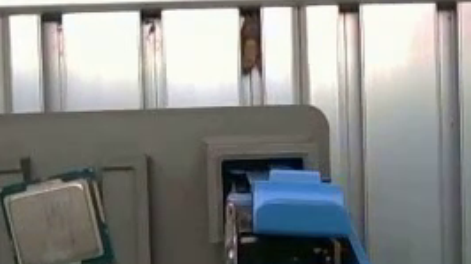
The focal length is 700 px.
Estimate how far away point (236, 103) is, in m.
0.28
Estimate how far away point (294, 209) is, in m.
0.14
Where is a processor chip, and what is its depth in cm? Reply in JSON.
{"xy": [57, 224], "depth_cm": 26.2}
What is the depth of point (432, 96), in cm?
28.6
